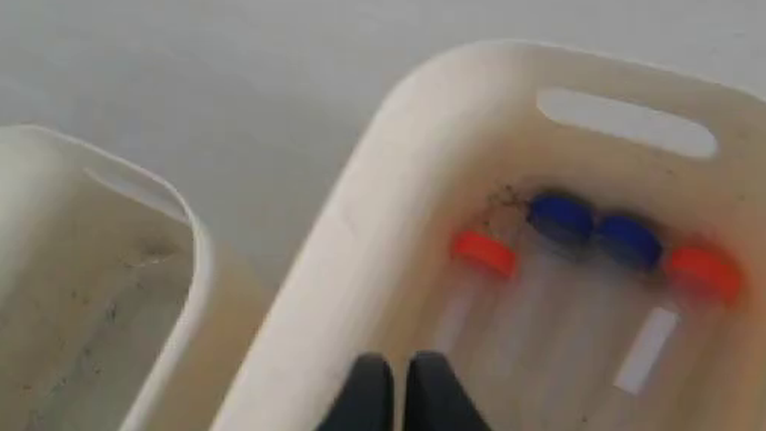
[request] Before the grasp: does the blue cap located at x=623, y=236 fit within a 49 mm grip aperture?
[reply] Yes.
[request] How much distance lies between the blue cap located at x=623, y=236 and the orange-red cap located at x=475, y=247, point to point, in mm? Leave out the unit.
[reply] 77
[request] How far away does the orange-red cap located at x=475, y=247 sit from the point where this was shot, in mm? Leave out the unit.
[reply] 405
